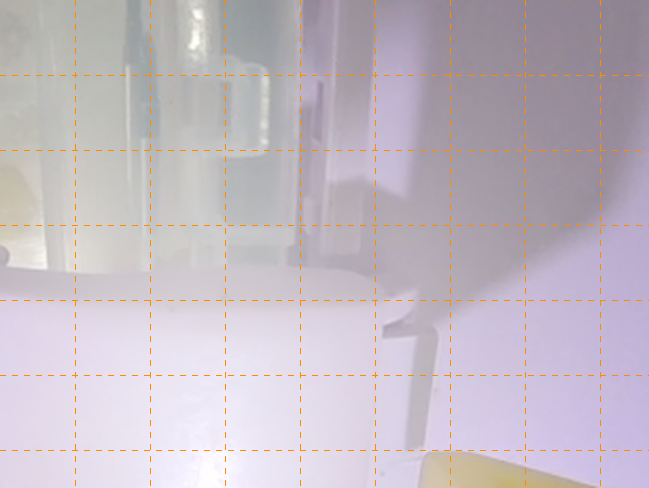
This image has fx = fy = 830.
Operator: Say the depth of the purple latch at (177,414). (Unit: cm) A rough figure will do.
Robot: Roughly 9 cm.
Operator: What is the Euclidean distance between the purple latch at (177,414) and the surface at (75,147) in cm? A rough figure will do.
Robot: Roughly 3 cm.
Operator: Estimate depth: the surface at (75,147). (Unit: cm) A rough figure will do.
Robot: Roughly 9 cm.
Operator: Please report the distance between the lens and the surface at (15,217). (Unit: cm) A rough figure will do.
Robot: Roughly 10 cm.
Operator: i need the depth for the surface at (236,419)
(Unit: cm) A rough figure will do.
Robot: Roughly 9 cm.
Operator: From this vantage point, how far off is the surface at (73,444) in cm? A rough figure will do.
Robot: Roughly 9 cm.
